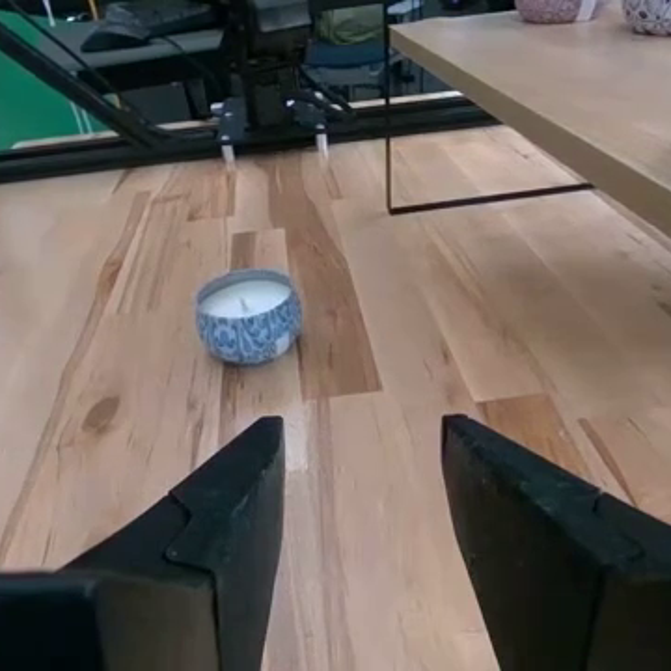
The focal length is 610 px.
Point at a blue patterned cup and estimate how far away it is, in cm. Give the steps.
Pixel: (248, 304)
Opposite edges: (196, 317), (299, 317)
Apparent span = 299 - 196 = 103 px
Actual span ≈ 5.9 cm
Distance = focal length · actual span / apparent span = 610 · 5.9 / 103 = 34.9 cm
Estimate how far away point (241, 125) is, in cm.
70.6
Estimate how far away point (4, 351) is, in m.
0.40
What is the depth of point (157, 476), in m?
0.29
